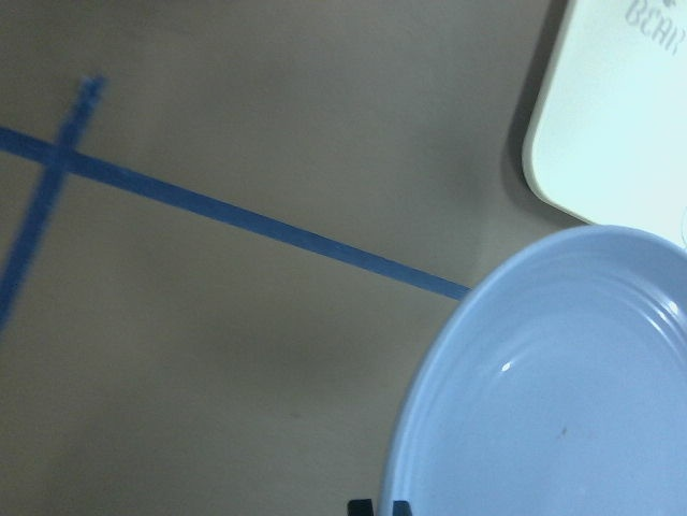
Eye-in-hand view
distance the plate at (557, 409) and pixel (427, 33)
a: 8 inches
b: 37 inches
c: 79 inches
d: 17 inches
a
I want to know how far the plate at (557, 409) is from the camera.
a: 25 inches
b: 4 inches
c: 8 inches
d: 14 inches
c
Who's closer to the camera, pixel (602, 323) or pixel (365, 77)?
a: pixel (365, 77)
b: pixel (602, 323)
b
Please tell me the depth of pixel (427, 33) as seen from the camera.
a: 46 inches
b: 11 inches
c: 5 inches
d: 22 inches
b
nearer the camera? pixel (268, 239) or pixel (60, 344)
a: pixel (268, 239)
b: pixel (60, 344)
b
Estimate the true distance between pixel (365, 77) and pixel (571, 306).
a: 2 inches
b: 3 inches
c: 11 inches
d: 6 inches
d
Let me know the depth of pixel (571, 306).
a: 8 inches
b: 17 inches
a
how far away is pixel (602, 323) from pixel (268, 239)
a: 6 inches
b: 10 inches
a
